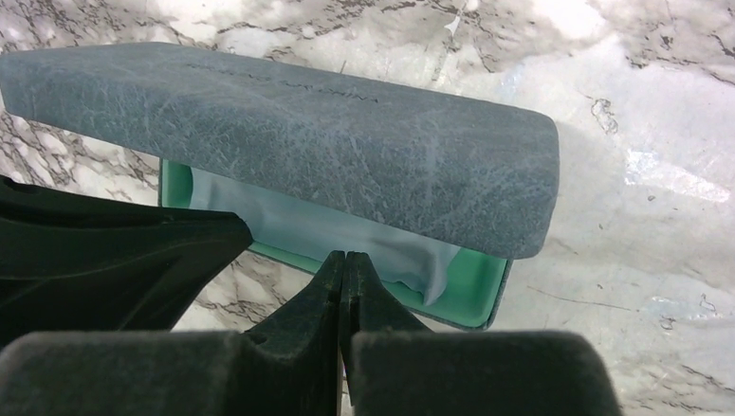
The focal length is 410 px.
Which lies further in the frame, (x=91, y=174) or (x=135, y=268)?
(x=91, y=174)

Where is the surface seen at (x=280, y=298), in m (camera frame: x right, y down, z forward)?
(-0.044, 0.045, 0.205)

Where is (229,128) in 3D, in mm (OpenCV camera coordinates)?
(-31, -18, 93)

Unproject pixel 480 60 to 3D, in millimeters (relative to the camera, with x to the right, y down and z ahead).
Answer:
(41, -54, 149)

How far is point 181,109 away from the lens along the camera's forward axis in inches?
3.81

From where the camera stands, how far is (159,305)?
156mm

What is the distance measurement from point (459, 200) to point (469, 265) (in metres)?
0.084

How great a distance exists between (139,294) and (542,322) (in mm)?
150

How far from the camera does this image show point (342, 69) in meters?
0.169

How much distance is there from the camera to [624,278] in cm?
14.7

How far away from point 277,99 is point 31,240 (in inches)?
2.91

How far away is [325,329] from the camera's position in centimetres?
8.1

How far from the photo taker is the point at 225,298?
21.8 centimetres

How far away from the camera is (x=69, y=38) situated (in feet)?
0.723

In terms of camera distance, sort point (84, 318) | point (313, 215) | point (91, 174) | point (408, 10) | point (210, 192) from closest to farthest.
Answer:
point (84, 318) → point (408, 10) → point (313, 215) → point (210, 192) → point (91, 174)

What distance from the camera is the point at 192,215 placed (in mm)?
161

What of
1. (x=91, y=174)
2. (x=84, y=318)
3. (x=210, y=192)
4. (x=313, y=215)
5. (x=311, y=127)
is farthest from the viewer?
(x=91, y=174)

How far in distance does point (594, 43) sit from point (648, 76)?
0.79 inches

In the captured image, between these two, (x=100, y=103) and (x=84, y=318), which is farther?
(x=84, y=318)

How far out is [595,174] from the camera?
14.4 centimetres

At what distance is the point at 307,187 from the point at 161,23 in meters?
0.160

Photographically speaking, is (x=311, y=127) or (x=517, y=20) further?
(x=517, y=20)

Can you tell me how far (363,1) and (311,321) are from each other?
0.425 ft
